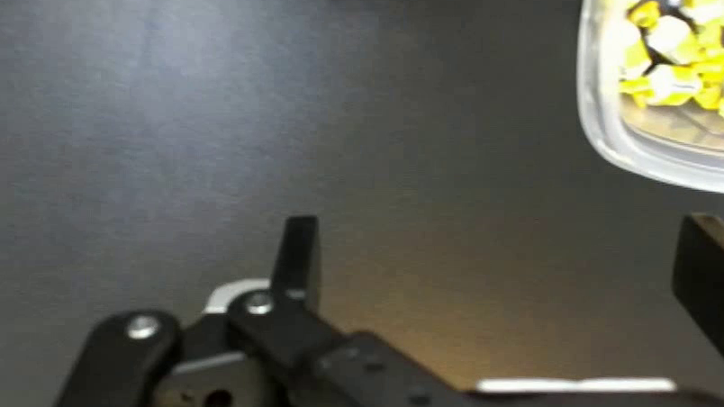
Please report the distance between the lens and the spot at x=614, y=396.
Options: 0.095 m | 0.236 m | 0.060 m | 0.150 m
0.095 m
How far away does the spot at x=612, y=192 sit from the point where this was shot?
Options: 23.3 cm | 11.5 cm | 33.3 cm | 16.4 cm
33.3 cm
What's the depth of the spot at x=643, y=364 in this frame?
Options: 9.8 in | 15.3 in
15.3 in
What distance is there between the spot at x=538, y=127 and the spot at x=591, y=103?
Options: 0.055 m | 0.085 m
0.055 m
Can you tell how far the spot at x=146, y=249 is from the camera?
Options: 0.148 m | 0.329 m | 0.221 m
0.329 m
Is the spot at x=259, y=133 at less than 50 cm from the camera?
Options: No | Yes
Yes
